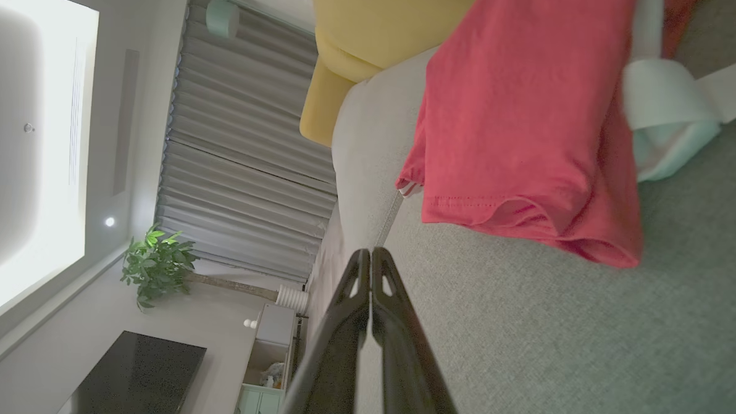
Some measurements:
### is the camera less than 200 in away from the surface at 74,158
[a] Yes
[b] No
[a]

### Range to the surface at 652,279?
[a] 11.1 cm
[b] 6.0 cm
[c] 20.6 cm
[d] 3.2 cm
[a]

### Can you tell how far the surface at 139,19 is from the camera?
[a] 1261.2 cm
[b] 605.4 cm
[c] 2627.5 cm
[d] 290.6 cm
[d]

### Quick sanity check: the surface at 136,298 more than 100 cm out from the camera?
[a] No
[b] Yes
[b]

